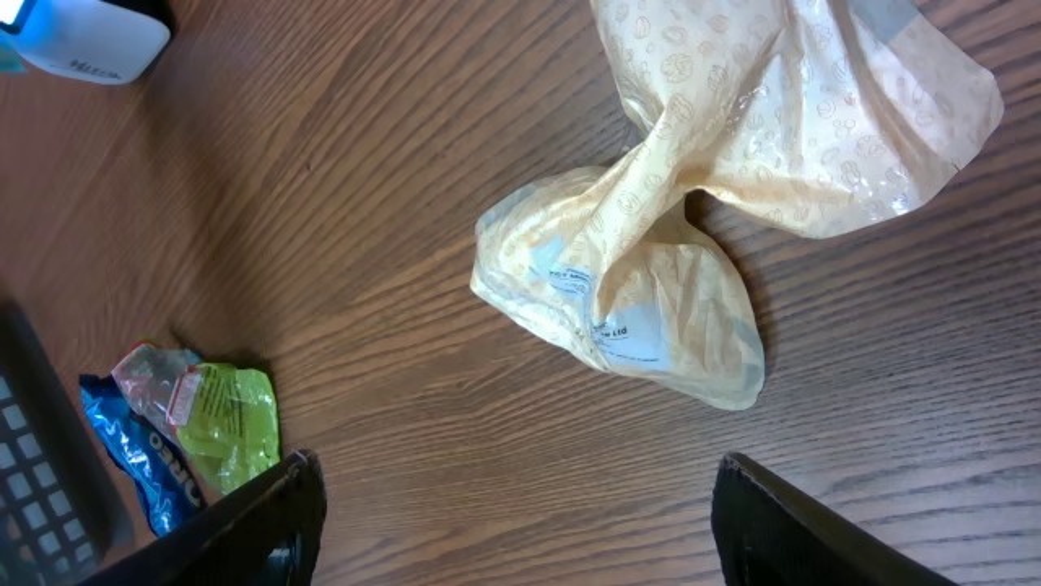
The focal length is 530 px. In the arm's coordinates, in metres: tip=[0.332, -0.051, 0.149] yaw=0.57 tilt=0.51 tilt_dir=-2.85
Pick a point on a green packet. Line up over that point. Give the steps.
Green packet: at (222, 415)
Going straight down, the gripper lands at: (660, 312)
Offset right in the image ≈ -0.340 m
Offset up in the image ≈ -0.155 m
Image right, in the arm's axes = (cos(yaw), sin(yaw)) = (cos(0.57), sin(0.57)) = (0.842, 0.540)
Image up, in the arm's axes = (-sin(yaw), cos(yaw)) = (-0.540, 0.842)
Move = offset right × image right + offset up × image up = -0.340 × (0.842, 0.540) + (-0.155) × (-0.540, 0.842) = (-0.203, -0.314) m
Goal = tip + move = (0.332, -0.051) + (-0.203, -0.314) = (0.129, -0.365) m
Distance to move = √((-0.203)² + (-0.314)²) = 0.374 m
Lined up before the move (within 0.02 m)? 0.374 ≥ 0.02, so no
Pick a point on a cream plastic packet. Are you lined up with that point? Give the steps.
Cream plastic packet: at (815, 111)
Going straight down, the gripper lands at: (660, 312)
Offset right in the image ≈ 0.038 m
Offset up in the image ≈ 0.067 m
Image right, in the arm's axes = (cos(yaw), sin(yaw)) = (cos(0.57), sin(0.57)) = (0.842, 0.540)
Image up, in the arm's axes = (-sin(yaw), cos(yaw)) = (-0.540, 0.842)
Move = offset right × image right + offset up × image up = 0.038 × (0.842, 0.540) + 0.067 × (-0.540, 0.842) = (-0.004, 0.077) m
Goal = tip + move = (0.332, -0.051) + (-0.004, 0.077) = (0.328, 0.026) m
Distance to move = √((-0.004)² + 0.077²) = 0.077 m
Lined up (within 0.02 m)? 0.077 ≥ 0.02, so no
